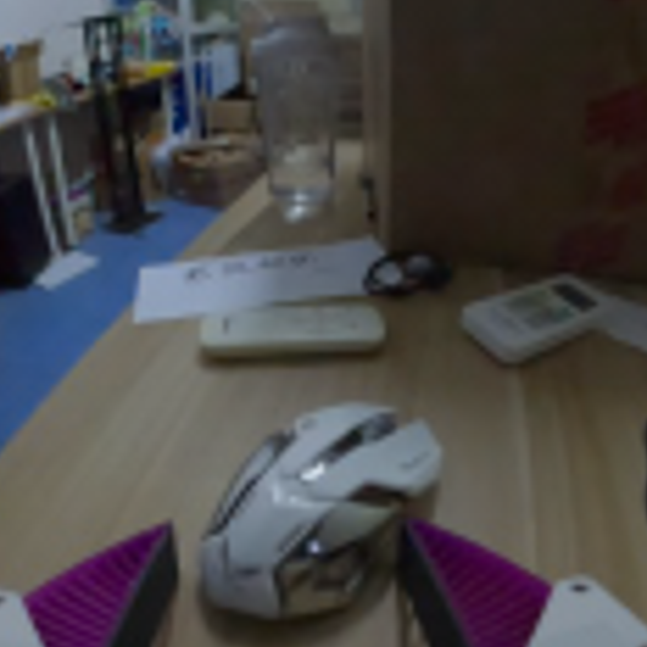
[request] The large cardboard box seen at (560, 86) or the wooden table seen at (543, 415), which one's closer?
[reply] The wooden table.
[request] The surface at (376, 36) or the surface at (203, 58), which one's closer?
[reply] The surface at (376, 36).
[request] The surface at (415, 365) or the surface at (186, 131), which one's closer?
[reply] The surface at (415, 365).
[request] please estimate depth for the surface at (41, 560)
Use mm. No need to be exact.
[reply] 178 millimeters.
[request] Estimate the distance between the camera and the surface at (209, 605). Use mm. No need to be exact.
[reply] 171 millimeters.
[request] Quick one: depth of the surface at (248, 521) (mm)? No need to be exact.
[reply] 168 millimeters.
